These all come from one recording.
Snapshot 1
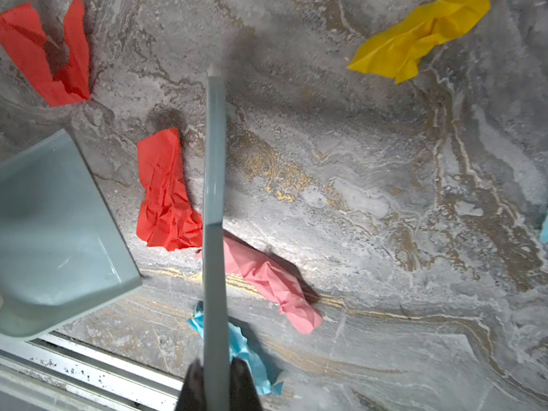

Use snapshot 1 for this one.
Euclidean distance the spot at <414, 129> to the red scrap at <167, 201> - 16.8 cm.
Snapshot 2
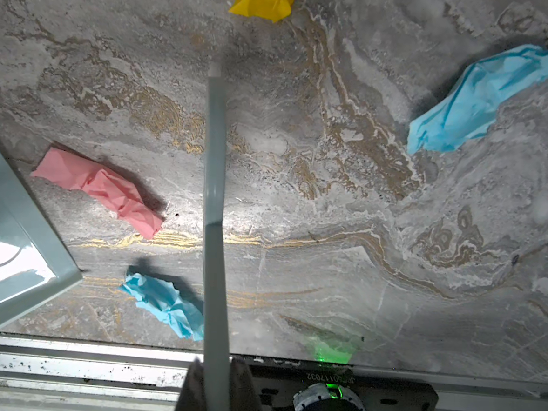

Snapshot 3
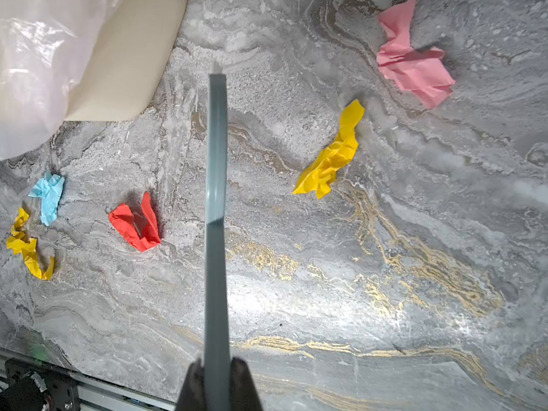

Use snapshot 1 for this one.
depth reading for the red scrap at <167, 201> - 22.1 cm.
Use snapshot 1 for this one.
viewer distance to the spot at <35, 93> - 21.2 cm.
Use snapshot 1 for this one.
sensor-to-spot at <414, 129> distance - 20.9 cm.
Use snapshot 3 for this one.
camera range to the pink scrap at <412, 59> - 26.1 cm.
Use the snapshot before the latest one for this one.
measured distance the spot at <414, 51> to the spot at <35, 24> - 24.4 cm.
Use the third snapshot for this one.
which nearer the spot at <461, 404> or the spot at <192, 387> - The spot at <192, 387>.
